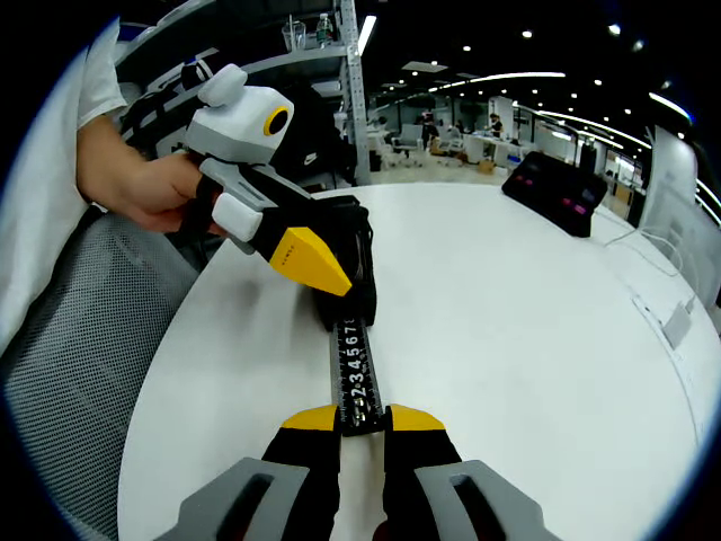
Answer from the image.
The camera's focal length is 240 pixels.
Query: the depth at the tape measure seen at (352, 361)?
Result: 14.4 centimeters
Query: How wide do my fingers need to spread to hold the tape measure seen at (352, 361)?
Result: 2.3 centimeters
